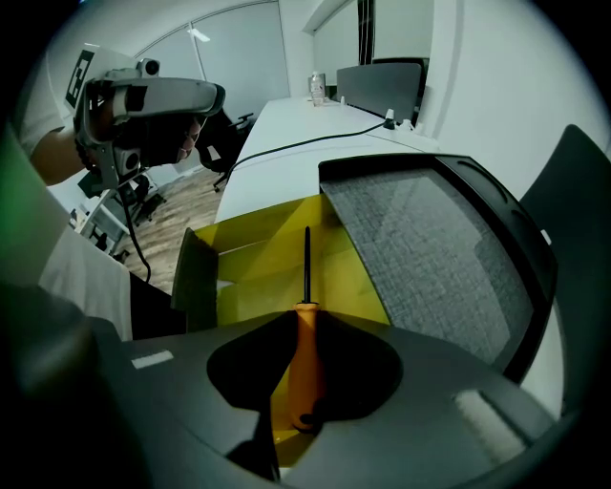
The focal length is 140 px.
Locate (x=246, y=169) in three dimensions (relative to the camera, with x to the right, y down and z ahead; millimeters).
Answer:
(-130, -156, 281)

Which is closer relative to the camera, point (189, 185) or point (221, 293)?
point (221, 293)

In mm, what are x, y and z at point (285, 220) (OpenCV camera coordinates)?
(-22, -23, 150)

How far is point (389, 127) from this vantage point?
0.30 m

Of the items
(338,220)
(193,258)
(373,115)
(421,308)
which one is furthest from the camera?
(373,115)

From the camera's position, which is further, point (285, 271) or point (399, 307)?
point (285, 271)

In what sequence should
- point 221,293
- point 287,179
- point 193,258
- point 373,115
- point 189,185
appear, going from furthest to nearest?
point 189,185, point 373,115, point 287,179, point 221,293, point 193,258

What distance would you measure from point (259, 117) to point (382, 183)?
3.056 feet

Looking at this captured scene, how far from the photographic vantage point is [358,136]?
350 mm

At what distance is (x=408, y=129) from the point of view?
304mm

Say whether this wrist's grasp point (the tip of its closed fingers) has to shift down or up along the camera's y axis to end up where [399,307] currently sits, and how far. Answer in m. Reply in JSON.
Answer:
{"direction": "up", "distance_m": 0.019}

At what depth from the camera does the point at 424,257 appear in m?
0.08

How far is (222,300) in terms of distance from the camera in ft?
0.43

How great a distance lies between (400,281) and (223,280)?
16.3 cm

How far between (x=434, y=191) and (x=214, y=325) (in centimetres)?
25.3

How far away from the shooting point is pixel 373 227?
0.09m

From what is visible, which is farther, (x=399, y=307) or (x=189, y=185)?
(x=189, y=185)

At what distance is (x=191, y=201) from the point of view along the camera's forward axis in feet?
4.90

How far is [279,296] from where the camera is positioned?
132mm

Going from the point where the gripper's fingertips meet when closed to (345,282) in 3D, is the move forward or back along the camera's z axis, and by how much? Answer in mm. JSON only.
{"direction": "forward", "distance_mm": 26}

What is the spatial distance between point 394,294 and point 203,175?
2.66m

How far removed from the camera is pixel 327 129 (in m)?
0.39

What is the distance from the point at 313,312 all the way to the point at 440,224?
120mm

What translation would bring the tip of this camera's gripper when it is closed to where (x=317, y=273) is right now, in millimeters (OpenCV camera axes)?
(18, -21, 34)

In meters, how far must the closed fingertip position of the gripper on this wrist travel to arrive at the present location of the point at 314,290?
0.03

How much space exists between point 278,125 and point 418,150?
506 mm

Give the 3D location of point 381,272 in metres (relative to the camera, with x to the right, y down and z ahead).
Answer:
(0.043, 0.018, 0.076)
